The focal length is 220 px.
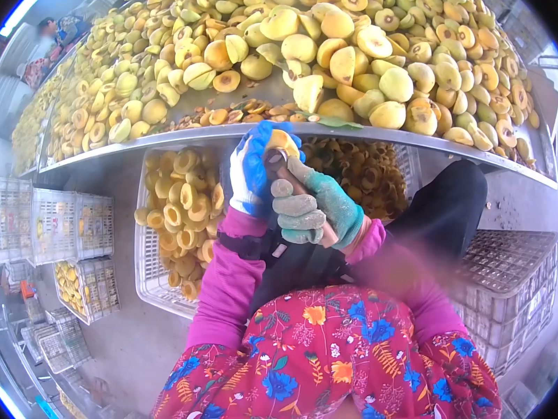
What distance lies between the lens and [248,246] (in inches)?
11.32

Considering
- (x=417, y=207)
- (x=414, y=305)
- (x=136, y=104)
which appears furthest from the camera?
(x=136, y=104)

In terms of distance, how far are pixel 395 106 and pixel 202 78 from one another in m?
0.39

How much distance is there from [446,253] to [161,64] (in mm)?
756

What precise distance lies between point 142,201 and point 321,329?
0.66 m

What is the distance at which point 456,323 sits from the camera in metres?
0.18

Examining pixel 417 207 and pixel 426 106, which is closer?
pixel 426 106

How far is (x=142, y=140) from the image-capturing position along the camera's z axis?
0.40m

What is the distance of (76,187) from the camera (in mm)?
992

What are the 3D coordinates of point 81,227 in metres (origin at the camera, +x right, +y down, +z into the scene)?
(-0.960, 0.080, 0.708)

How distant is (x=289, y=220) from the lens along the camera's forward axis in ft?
0.82

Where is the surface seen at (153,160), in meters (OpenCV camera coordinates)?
(-0.418, -0.167, 0.616)

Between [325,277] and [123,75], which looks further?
[123,75]

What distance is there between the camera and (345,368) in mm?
161

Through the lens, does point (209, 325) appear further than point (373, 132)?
No

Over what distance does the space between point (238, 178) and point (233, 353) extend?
0.23 meters

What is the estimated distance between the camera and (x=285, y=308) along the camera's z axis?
26.3 centimetres

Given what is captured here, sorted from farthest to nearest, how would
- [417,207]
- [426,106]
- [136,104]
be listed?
[136,104] → [417,207] → [426,106]

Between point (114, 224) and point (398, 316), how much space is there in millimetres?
1318

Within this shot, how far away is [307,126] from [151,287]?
0.72 metres

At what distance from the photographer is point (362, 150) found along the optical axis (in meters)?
0.59

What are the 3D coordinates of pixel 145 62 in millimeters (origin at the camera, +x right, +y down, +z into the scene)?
(-391, -441, 430)

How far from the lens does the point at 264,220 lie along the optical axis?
299 millimetres
